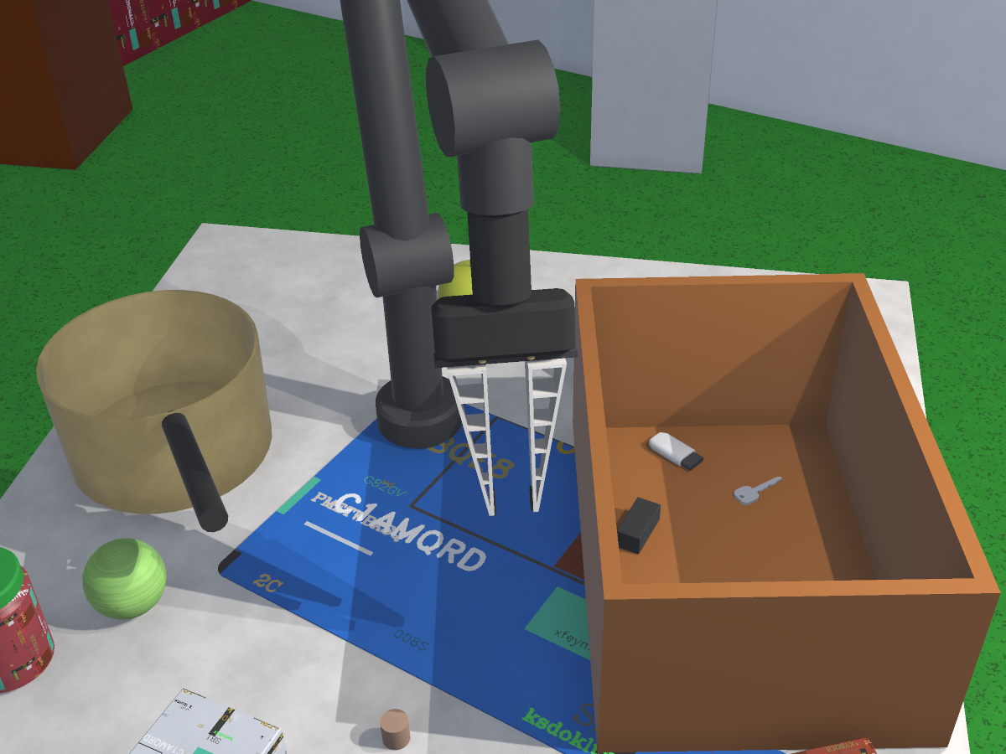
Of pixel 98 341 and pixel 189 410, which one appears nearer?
pixel 189 410

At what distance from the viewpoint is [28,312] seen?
276.6 centimetres

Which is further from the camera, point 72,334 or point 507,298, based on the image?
point 72,334

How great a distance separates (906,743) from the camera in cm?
89.8

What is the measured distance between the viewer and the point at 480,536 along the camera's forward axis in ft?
3.549

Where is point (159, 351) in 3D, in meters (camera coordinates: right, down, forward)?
(-0.350, -0.026, 1.236)

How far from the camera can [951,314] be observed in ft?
8.809

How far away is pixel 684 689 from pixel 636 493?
28.2 cm

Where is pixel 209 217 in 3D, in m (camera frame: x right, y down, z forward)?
(-0.746, -0.406, 3.083)

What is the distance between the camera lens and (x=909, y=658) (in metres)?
0.837

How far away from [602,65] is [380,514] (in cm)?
219.3

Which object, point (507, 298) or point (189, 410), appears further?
point (189, 410)

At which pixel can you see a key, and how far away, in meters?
(752,493), 1.109 meters

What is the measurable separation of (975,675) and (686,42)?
1.707 m

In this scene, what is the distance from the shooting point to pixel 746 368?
45.07 inches

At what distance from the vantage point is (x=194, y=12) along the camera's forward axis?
158.36 inches

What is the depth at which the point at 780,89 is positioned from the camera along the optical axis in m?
3.393

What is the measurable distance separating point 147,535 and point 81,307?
1827 millimetres

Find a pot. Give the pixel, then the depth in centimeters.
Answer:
(153, 377), 125.1 centimeters
